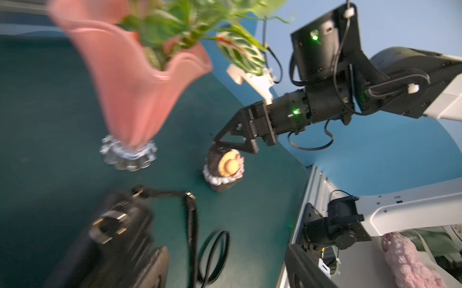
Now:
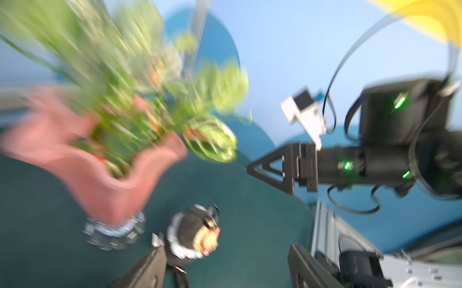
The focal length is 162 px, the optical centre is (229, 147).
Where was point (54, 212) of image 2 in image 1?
[67, 128]
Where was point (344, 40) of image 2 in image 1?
out of view
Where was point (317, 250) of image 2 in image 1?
[307, 202]
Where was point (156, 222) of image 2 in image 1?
[165, 155]
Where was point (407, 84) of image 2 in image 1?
moved
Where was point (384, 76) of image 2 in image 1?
[410, 39]
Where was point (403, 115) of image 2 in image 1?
moved
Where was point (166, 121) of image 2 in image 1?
[197, 26]
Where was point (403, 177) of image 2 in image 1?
moved
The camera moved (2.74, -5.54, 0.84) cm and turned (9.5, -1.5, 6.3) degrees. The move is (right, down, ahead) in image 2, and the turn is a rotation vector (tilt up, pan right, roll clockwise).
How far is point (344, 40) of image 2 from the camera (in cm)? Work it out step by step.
In image 1: out of view, so can't triangulate
Depth ≈ 39.2 cm
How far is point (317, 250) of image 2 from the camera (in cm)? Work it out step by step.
In image 1: (307, 202)
Lens distortion: small, but non-square pixels can throw off triangulation
Depth ≈ 43.9 cm
